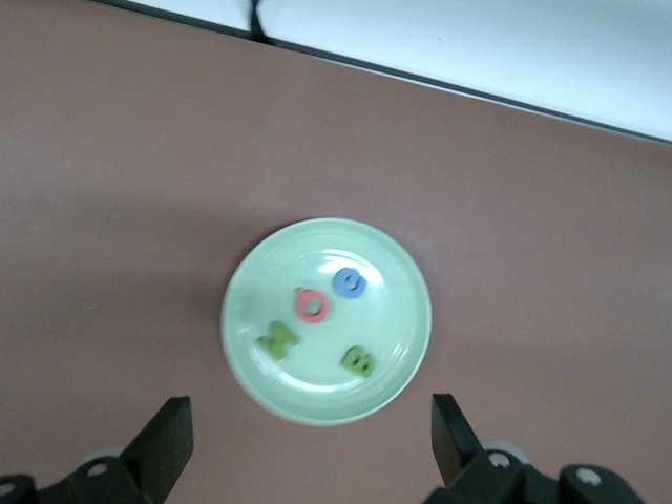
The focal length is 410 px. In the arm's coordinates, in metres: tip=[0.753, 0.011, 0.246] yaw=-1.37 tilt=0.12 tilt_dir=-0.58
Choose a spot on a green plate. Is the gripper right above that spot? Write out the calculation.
Green plate: pixel (389, 305)
Going straight down, the gripper lands at: (305, 307)
Error right in the image ~ 0.084 m
Error up in the image ~ 0.000 m
Image right, in the arm's axes = (cos(yaw), sin(yaw)) = (cos(-1.37), sin(-1.37)) = (0.199, -0.980)
Image up, in the arm's axes = (-sin(yaw), cos(yaw)) = (0.980, 0.199)
Move = error right * image right + error up * image up = 0.084 * (0.199, -0.980) + 0.000 * (0.980, 0.199) = (0.017, -0.082) m
Goal = tip + move = (0.753, 0.011) + (0.017, -0.082) = (0.770, -0.071) m
Distance to move = sqrt(0.017**2 + (-0.082)**2) = 0.084 m
Lined up (within 0.02 m)? 0.084 >= 0.02, so no
